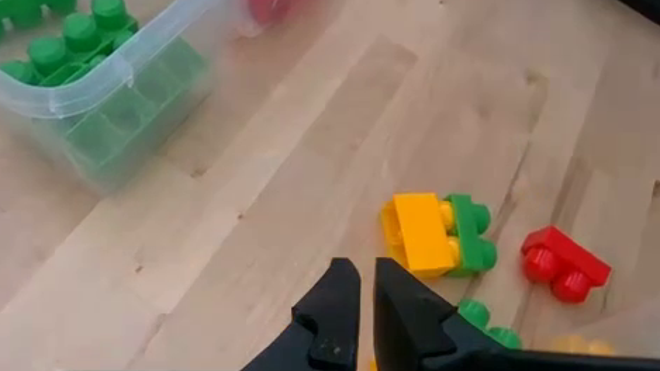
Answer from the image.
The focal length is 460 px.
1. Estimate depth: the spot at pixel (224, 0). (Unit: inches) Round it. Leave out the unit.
11
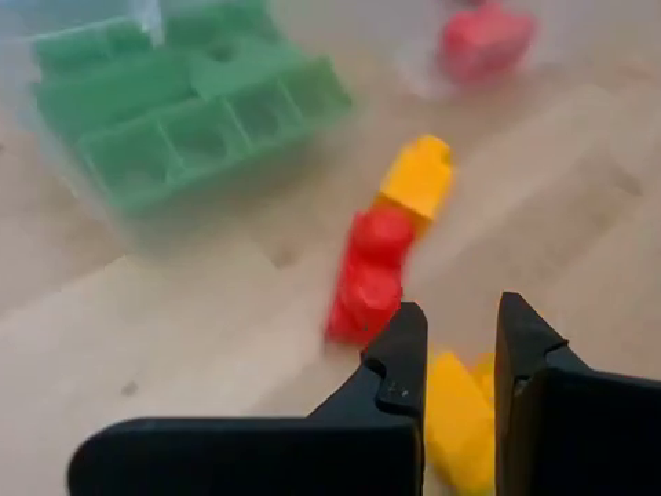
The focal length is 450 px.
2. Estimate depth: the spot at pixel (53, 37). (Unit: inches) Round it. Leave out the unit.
9
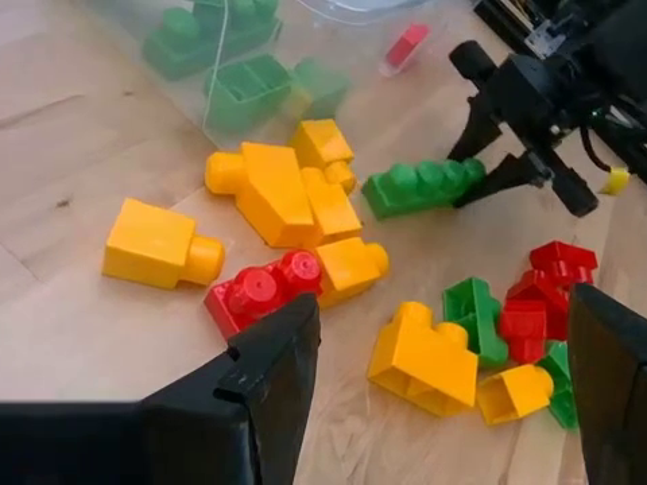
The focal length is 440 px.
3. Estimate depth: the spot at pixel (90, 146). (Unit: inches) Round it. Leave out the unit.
11
